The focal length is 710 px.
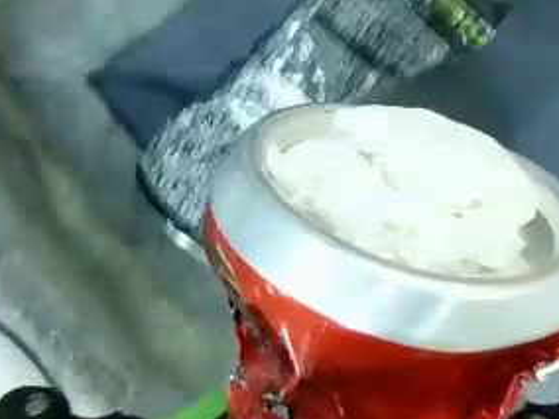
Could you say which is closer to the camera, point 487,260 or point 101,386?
point 487,260

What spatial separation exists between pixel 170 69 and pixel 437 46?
9.8 centimetres

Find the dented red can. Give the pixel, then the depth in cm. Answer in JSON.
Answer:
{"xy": [382, 339], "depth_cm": 9.9}

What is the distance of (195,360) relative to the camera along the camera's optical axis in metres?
0.27

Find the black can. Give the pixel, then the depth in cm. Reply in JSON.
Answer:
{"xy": [351, 32], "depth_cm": 19.2}

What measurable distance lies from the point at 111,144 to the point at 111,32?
0.04 m

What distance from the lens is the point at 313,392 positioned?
10.4cm

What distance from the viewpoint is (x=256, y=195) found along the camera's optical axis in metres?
0.11

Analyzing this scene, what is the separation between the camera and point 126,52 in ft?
0.79

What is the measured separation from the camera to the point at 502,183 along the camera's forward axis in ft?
0.39

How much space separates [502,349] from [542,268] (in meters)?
0.01

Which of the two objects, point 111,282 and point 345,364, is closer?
point 345,364

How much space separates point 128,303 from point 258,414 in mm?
151

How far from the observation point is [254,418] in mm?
110

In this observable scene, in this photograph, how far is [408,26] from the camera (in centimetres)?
18.7

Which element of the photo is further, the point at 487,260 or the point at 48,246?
the point at 48,246

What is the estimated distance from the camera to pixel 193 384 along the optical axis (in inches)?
10.44

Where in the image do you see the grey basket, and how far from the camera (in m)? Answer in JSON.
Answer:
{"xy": [20, 140], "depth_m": 0.240}

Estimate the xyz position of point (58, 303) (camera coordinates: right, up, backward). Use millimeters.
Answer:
(-69, -30, -216)

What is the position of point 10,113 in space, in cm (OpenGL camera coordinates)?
(-9.6, 3.3, -24.1)
